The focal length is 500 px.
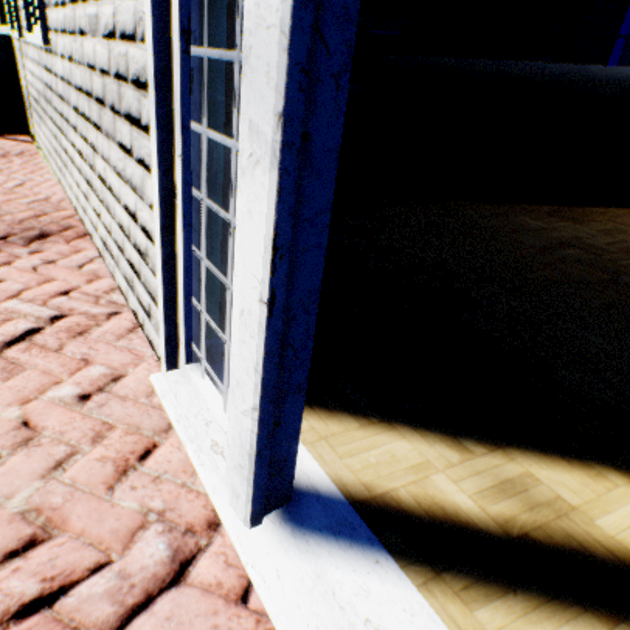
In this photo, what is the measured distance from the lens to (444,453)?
5.20 feet

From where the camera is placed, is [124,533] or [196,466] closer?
[124,533]

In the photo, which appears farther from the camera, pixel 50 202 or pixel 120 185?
pixel 50 202

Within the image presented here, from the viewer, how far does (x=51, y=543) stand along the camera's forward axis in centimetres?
119

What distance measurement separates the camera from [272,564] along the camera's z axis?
1146mm

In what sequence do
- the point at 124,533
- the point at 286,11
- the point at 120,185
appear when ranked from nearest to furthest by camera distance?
the point at 286,11, the point at 124,533, the point at 120,185

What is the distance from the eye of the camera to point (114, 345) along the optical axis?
2.03 meters

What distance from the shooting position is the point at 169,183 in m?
1.39

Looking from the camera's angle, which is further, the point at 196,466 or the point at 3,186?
the point at 3,186

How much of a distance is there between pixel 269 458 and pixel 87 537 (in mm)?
558

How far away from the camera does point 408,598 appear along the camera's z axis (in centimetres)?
113

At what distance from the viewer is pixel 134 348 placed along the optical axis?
2036mm

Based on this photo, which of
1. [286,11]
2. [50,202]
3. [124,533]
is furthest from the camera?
[50,202]

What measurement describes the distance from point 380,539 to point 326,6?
3.77ft

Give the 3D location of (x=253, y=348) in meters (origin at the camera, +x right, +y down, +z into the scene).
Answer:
(-0.13, 0.07, 0.99)

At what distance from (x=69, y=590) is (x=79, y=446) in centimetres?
50

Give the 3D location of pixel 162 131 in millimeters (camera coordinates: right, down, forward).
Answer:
(-420, -497, 1318)

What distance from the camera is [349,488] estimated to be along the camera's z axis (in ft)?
4.60

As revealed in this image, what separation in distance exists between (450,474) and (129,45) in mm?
1592

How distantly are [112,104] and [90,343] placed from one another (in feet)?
3.14

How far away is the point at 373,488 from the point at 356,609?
0.37m

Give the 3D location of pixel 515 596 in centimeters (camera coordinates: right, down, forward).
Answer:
(45, 65, 119)

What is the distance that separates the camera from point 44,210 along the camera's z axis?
3.38m
